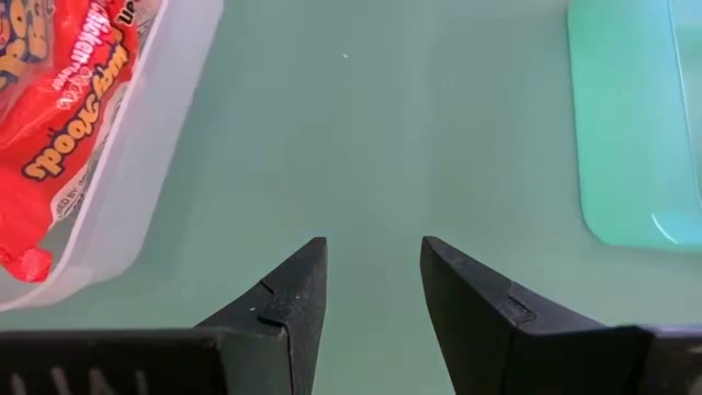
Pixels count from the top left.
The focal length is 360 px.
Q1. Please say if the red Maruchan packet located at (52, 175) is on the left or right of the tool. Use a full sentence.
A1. Relative to the end effector, the red Maruchan packet located at (52, 175) falls on the left.

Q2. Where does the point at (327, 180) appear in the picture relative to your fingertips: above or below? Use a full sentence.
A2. The point at (327, 180) appears above the fingertips in the picture.

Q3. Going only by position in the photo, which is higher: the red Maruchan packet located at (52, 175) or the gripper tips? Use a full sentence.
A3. The red Maruchan packet located at (52, 175) is higher in the photo.

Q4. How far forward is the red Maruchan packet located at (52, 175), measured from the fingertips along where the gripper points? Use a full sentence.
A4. Along where the gripper points, the separation between its tips and the red Maruchan packet located at (52, 175) is 0.9 cm.

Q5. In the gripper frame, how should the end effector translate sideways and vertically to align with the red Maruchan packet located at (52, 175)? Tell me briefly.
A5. You'd move 10.3 cm left and 2.4 cm up.

